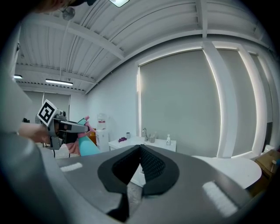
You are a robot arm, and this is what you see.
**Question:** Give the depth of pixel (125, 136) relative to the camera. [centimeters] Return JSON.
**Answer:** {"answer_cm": 139.4}

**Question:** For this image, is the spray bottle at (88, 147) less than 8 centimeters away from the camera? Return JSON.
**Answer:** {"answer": false}

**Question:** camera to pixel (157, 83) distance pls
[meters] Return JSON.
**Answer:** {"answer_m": 1.267}

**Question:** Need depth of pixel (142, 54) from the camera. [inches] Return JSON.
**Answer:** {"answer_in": 51.4}

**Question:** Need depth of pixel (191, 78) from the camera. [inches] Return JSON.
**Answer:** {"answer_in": 36.1}

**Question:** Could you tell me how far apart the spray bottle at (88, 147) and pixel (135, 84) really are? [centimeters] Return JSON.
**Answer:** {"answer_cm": 141.0}

